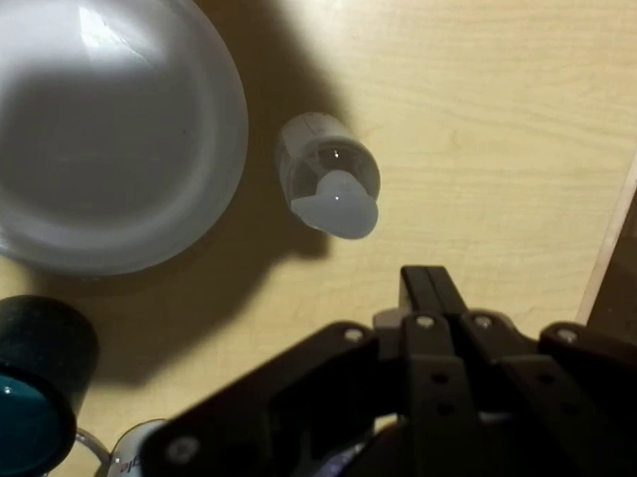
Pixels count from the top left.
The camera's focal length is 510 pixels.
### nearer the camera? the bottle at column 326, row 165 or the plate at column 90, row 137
the bottle

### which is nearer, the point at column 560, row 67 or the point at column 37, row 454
the point at column 37, row 454

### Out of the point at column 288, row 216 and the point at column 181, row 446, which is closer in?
the point at column 181, row 446

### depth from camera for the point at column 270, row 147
about 15.1 in

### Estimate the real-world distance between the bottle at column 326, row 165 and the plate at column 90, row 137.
about 7.0 in

